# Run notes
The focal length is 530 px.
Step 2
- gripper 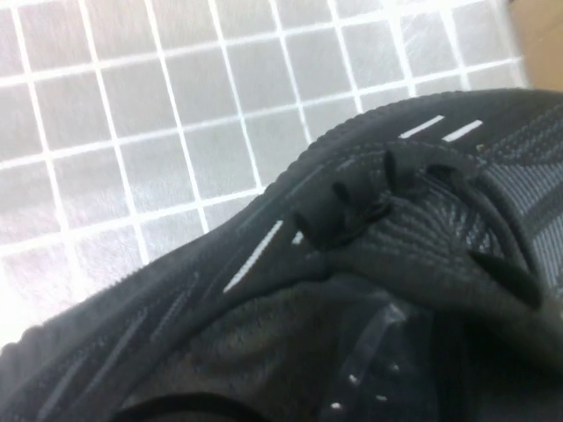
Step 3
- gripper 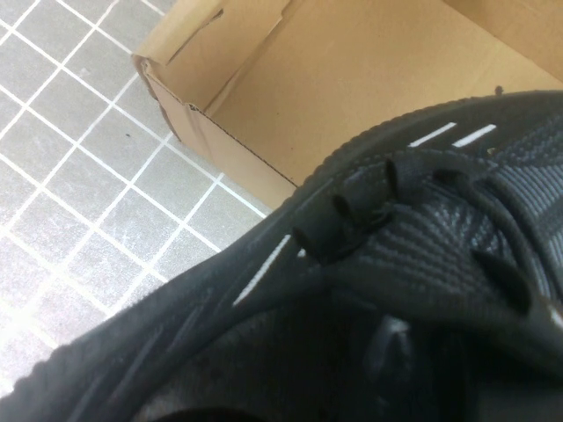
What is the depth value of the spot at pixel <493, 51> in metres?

0.394 m

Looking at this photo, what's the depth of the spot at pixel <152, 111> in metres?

0.391 m

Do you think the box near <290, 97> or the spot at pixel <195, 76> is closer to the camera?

the spot at pixel <195, 76>

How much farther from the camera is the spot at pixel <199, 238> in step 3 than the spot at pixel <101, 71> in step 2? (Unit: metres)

0.053 m

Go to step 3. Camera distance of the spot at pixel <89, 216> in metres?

0.377 m

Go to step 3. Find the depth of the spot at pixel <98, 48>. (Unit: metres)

0.399 m

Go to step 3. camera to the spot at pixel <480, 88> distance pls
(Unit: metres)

0.390 m

